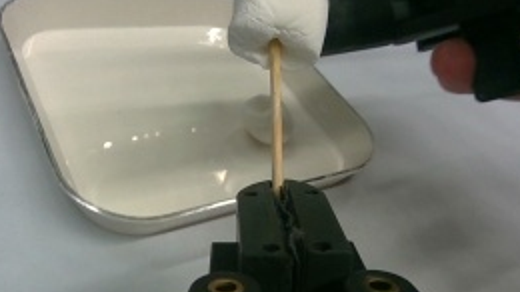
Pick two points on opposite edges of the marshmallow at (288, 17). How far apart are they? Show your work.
Real span ≈ 3.2 cm
Edge pixels: (233, 17), (327, 17)
Span in the image = 327 - 233 = 94 px
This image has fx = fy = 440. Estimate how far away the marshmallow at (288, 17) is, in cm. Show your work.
Distance from the camera = focal length * real span / span in the image = 440 * 3.2 / 94 = 15.0 cm
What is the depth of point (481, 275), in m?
0.204
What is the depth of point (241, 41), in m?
0.153
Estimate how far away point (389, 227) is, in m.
0.207
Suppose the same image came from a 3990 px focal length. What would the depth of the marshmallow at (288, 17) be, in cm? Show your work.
Distance from the camera = focal length * real span / span in the image = 3990 * 3.2 / 94 = 135.8 cm
